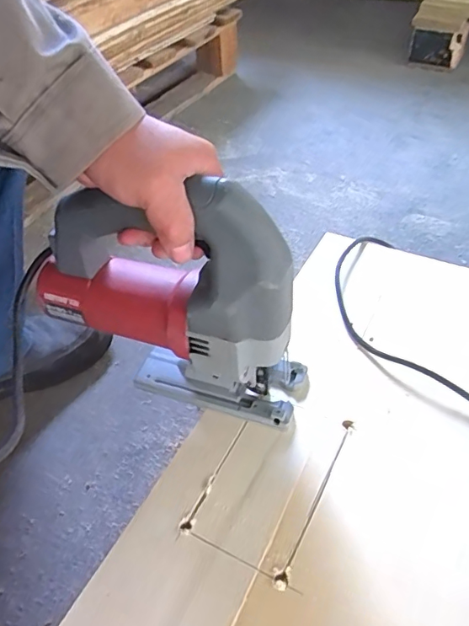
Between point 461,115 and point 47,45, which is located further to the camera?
point 461,115

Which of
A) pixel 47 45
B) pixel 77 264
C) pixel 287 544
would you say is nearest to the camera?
pixel 47 45

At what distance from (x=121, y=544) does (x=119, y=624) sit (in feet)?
0.172

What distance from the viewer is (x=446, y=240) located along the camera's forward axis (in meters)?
0.837

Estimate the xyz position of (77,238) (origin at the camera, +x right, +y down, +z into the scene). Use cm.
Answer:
(-12.9, -6.1, 41.2)

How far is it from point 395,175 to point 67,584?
886 millimetres

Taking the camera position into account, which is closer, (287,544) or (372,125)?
(287,544)

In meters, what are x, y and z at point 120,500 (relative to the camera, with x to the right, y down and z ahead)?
(-0.122, 0.201, 0.539)

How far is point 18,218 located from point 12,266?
5.4cm

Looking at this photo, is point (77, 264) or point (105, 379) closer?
point (77, 264)

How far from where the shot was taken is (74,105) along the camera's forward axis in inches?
12.11

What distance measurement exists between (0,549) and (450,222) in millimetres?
807

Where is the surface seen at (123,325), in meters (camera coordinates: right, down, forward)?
(-0.096, 0.011, 0.436)

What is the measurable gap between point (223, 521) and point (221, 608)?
0.059 m

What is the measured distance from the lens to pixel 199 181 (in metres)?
0.343

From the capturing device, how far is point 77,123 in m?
0.311

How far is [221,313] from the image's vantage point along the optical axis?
0.370 m

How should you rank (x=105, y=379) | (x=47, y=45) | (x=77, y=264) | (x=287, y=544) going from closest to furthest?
(x=47, y=45) < (x=287, y=544) < (x=77, y=264) < (x=105, y=379)

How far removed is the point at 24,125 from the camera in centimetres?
31.8

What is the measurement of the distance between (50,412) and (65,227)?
0.960 feet

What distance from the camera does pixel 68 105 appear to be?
30.8cm

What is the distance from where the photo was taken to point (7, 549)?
0.504 m

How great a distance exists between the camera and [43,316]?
0.652 m
